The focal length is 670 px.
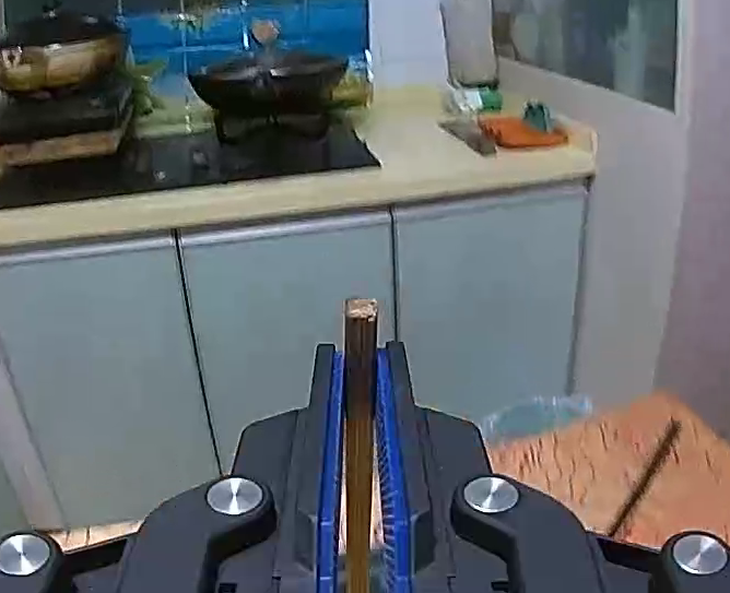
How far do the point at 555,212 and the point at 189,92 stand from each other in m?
0.89

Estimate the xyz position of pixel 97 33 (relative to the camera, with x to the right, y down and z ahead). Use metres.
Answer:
(-0.503, -0.481, 1.120)

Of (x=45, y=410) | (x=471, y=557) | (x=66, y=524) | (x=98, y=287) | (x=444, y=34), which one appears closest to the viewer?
(x=471, y=557)

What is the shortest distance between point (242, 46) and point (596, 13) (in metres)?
0.82

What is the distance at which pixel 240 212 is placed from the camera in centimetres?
108.7

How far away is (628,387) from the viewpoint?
3.885ft

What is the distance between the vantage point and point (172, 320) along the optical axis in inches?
45.09

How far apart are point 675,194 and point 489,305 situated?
1.418ft

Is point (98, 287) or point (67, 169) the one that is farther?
point (67, 169)

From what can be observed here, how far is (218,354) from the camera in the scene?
1.20m

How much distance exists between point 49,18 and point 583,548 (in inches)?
52.92

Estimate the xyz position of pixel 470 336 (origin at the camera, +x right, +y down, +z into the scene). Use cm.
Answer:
(20.4, 8.0, 129.8)

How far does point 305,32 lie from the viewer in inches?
58.91

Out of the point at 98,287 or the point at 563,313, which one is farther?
the point at 563,313

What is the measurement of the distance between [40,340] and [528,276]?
2.987 ft

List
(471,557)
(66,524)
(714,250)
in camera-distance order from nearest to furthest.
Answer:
(471,557)
(714,250)
(66,524)

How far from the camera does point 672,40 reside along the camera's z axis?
0.88 m

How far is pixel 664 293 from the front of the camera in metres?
1.03

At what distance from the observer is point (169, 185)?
1.12m

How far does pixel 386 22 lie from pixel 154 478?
3.825 ft

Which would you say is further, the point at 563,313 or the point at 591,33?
the point at 563,313

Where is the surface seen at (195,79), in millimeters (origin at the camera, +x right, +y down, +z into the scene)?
(-323, -407, 1200)

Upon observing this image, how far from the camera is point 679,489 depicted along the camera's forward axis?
57.6 cm
